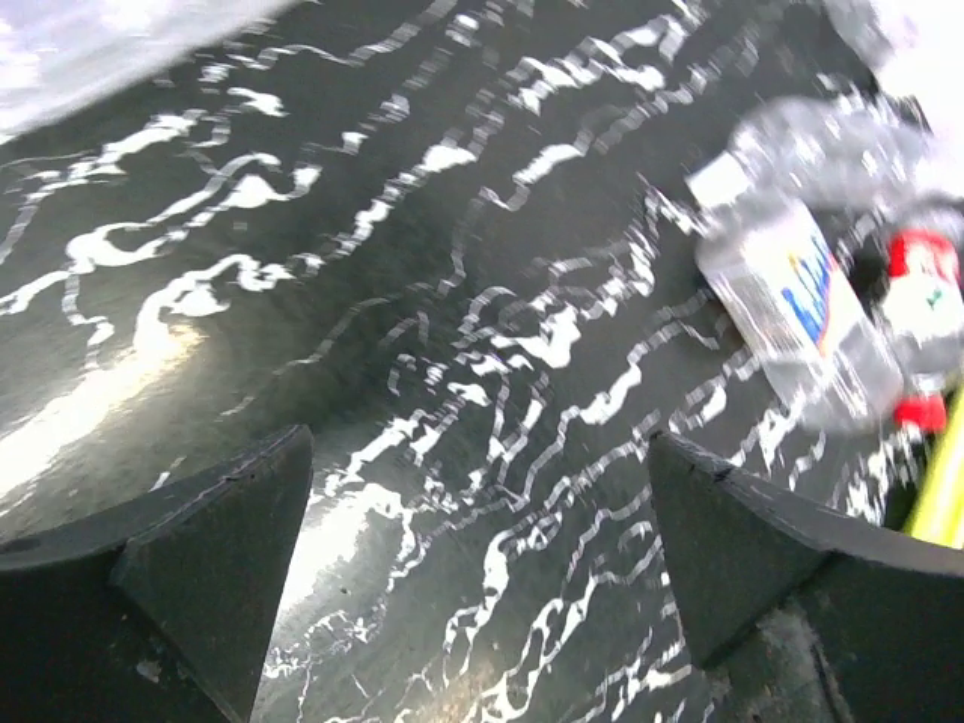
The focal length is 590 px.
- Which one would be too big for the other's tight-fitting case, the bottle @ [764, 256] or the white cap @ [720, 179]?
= the bottle
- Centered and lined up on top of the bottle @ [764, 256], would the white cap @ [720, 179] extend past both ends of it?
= no
